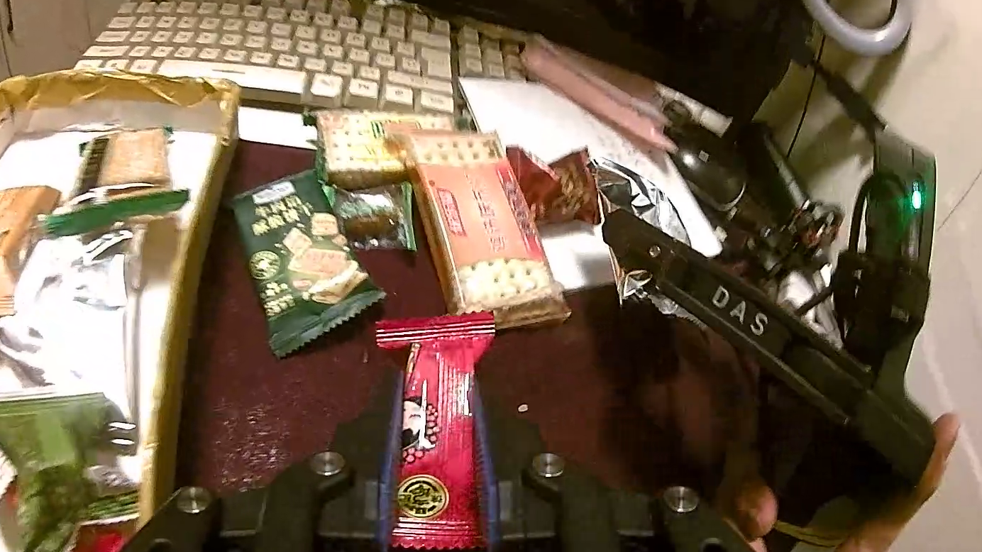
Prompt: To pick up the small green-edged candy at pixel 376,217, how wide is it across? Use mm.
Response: 35 mm

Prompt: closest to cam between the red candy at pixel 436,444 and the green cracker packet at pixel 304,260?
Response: the red candy

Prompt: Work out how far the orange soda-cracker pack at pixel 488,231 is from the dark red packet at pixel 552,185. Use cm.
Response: 5.7 cm

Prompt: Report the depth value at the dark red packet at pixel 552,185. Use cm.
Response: 23.5 cm

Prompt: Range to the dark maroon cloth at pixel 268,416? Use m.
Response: 0.152 m

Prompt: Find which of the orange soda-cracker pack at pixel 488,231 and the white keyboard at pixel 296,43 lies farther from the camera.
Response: the white keyboard

